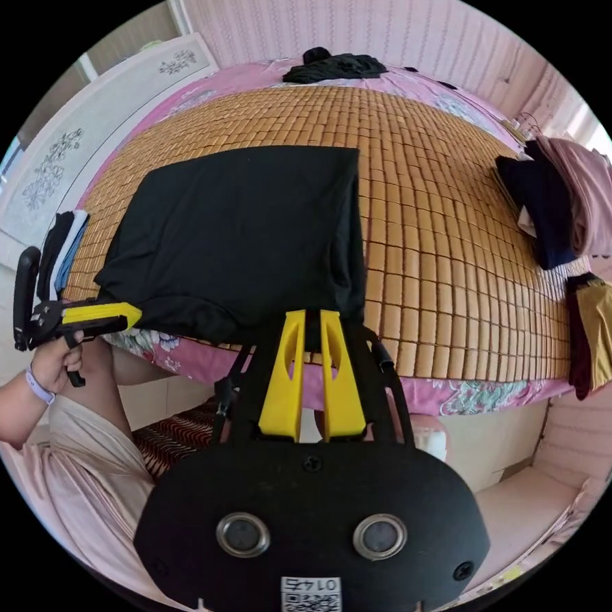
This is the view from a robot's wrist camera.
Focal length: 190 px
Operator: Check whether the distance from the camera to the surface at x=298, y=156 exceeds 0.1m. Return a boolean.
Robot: true
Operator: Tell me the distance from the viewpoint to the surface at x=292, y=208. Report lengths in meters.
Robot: about 0.227m
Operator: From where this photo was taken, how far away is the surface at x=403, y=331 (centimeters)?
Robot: about 19.7cm
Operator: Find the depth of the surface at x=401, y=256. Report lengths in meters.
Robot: about 0.220m
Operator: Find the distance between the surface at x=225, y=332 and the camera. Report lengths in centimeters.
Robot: about 20.0cm
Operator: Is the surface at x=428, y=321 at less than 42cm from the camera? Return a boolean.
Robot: true
